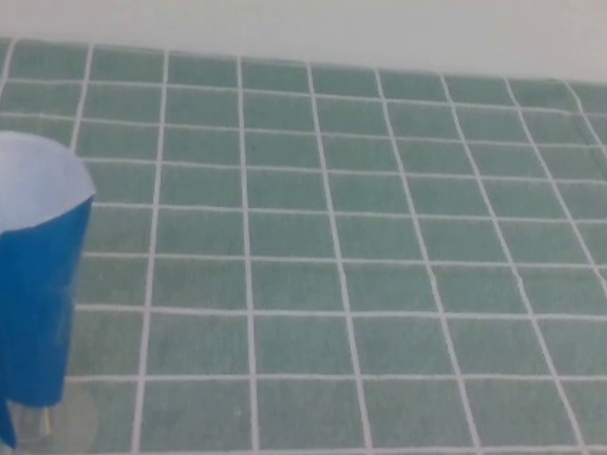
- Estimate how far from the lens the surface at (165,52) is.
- 0.580 meters
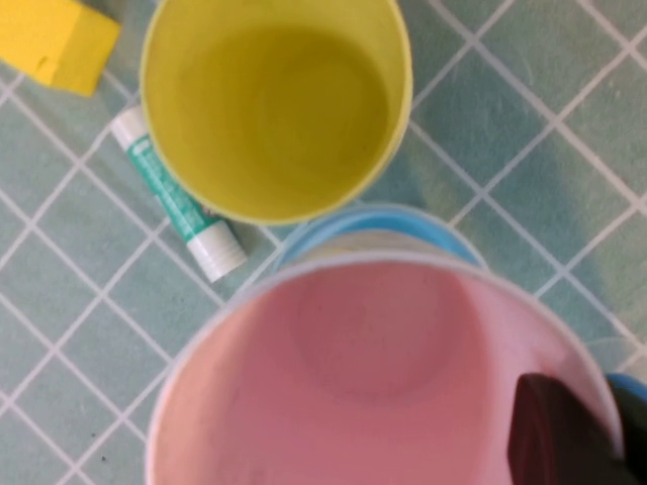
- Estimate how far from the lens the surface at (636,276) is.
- 0.272 meters
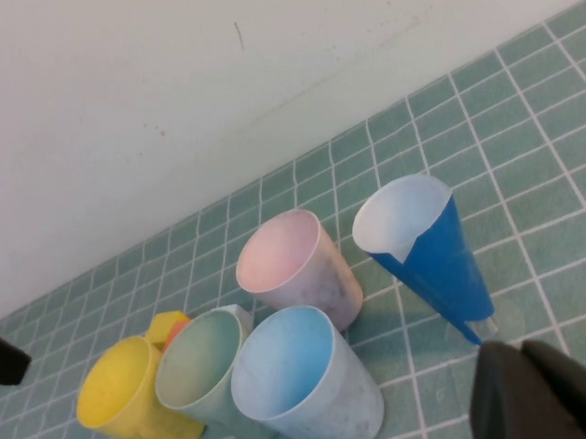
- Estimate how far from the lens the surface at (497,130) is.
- 0.484 meters
